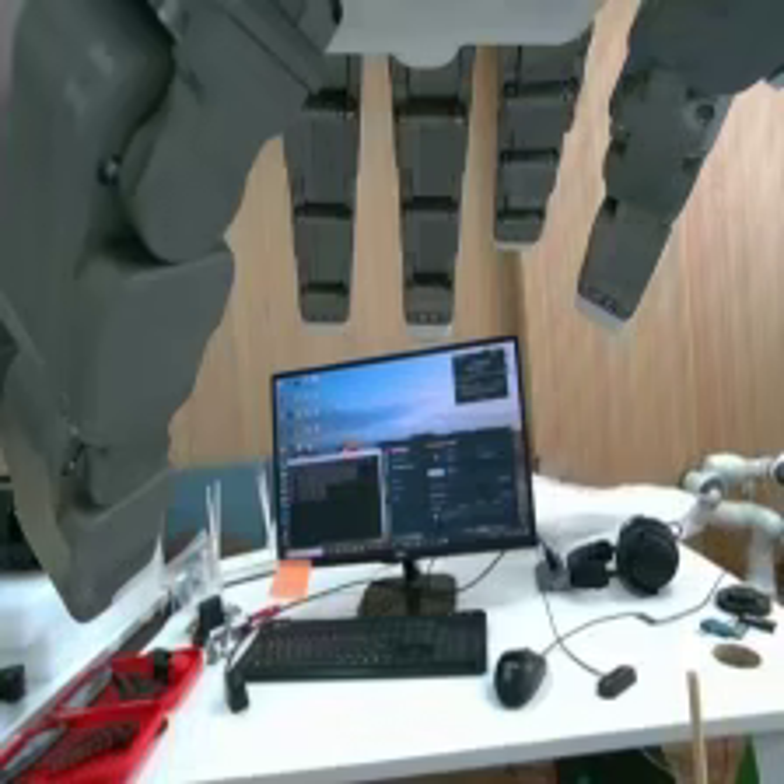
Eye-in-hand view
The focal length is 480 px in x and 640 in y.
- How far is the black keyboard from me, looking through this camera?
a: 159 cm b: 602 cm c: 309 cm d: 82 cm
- d
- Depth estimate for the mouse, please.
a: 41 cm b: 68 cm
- b
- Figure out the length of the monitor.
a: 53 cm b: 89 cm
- a
